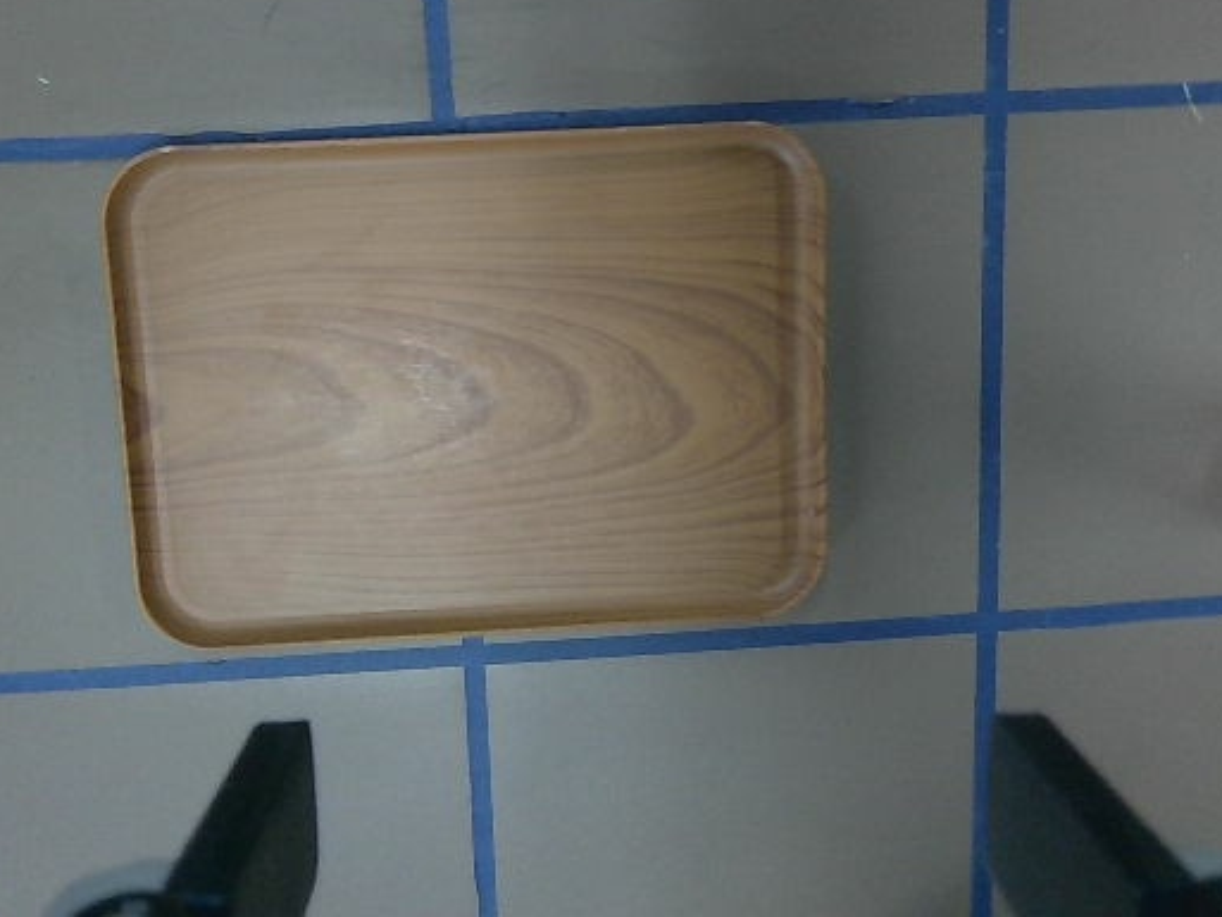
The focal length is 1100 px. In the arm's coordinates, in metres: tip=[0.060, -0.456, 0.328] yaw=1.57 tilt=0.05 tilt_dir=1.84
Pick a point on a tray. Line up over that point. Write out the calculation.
Tray: pixel (463, 382)
Spot straight below the gripper: (554, 404)
Error right in the picture ≈ -0.040 m
Error up in the picture ≈ 0.011 m
Picture right, in the arm's axes = (cos(yaw), sin(yaw)) = (cos(1.57), sin(1.57)) = (0.001, 1.000)
Picture up, in the arm's axes = (-sin(yaw), cos(yaw)) = (-1.000, 0.001)
Move = error right · picture right + error up · picture up = -0.040 · (0.001, 1.000) + 0.011 · (-1.000, 0.001) = (-0.011, -0.040) m
Goal = tip + move = (0.060, -0.456) + (-0.011, -0.040) = (0.049, -0.496) m
Distance to move = √((-0.011)² + (-0.040)²) = 0.041 m
Lined up already (within 0.02 m)? 0.041 ≥ 0.02, so no
